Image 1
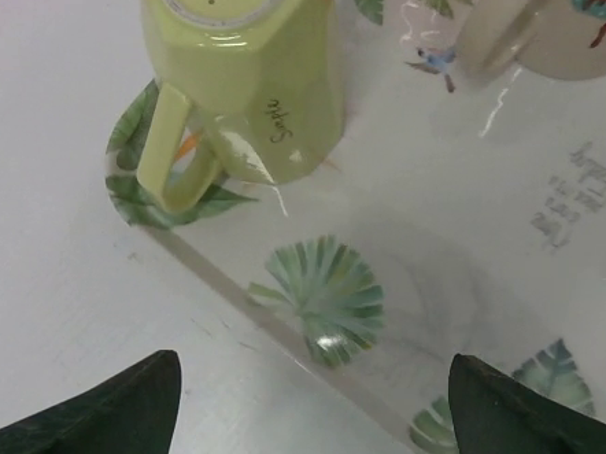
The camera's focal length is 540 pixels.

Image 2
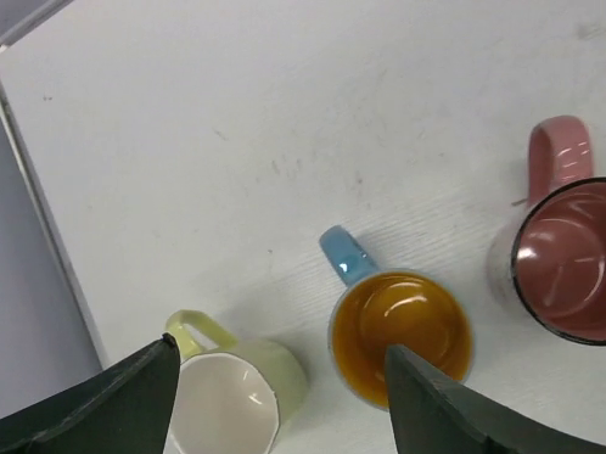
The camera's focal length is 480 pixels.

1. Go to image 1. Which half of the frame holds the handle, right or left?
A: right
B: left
B
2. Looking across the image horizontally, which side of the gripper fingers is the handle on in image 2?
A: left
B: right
B
